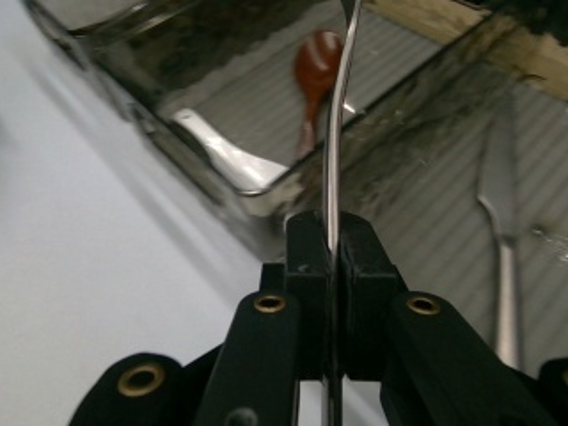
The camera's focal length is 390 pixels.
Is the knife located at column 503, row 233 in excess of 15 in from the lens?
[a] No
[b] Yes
a
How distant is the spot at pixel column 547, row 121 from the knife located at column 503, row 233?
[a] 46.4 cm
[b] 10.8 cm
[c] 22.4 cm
b
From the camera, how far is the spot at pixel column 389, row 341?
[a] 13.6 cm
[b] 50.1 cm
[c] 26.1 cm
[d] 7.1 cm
d
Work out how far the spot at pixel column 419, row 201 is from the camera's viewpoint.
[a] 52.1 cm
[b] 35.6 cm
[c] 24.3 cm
c
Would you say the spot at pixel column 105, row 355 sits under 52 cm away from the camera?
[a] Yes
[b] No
a
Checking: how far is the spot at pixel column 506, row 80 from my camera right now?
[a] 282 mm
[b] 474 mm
a
